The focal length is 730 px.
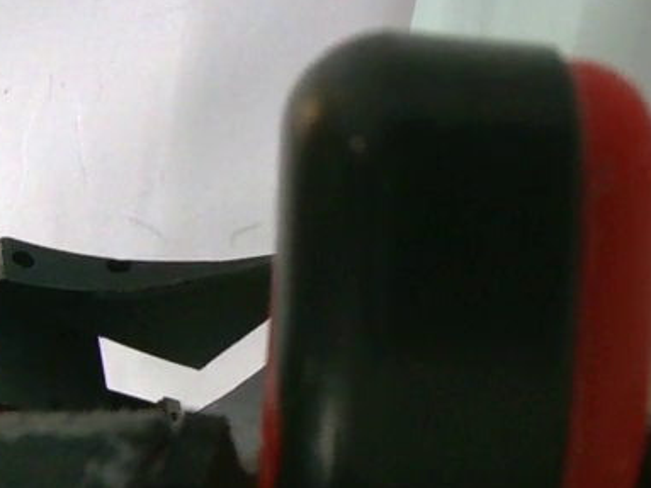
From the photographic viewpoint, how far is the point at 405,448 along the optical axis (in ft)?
0.15

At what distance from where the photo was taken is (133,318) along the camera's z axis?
0.956 feet

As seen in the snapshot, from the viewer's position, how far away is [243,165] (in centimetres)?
76.3

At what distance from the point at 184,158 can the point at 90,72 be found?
11.7 centimetres

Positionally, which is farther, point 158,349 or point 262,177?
point 262,177

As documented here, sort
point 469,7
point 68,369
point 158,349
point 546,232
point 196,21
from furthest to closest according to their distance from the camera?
point 196,21, point 469,7, point 158,349, point 68,369, point 546,232

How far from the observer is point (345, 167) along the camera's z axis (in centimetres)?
4.5

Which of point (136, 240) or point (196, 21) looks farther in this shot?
point (136, 240)

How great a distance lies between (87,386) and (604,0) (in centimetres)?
27.7

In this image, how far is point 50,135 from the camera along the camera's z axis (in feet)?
2.40

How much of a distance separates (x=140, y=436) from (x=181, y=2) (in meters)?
0.72

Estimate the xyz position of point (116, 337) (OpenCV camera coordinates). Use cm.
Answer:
(-7.8, 3.5, 29.5)

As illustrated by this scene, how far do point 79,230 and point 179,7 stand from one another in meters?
0.24

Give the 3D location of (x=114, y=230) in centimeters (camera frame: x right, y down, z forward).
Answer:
(-20.7, -1.5, 76.9)

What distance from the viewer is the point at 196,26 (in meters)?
0.72

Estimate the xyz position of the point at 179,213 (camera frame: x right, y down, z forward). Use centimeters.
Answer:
(-14.5, -3.2, 77.1)

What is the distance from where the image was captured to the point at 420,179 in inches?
1.76

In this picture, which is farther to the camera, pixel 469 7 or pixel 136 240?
pixel 136 240

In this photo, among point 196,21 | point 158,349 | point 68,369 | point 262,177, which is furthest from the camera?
point 262,177

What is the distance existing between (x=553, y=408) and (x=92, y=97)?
28.93 inches

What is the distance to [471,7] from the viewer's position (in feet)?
1.68

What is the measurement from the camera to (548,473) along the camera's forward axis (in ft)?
0.15

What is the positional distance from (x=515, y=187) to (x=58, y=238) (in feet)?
2.52
